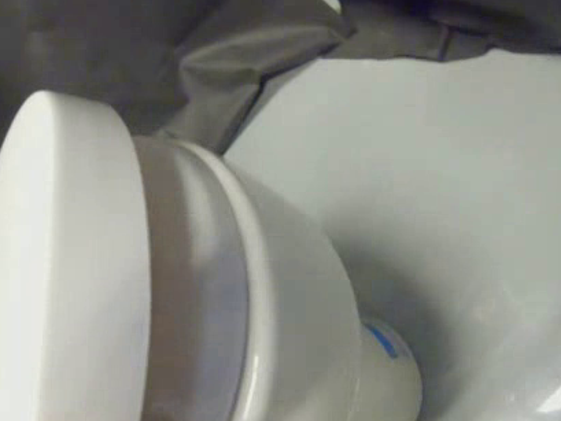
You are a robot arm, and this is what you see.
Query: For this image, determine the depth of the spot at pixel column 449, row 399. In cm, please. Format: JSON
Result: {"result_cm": 45.1}
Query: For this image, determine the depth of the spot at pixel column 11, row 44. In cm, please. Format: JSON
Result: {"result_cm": 68.2}
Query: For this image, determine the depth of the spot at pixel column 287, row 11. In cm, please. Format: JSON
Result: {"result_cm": 90.0}
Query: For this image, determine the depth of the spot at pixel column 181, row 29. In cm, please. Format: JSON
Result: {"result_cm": 86.1}
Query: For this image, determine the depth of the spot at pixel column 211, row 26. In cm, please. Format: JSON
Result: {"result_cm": 88.6}
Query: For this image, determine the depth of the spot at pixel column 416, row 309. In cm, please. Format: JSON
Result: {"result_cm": 54.1}
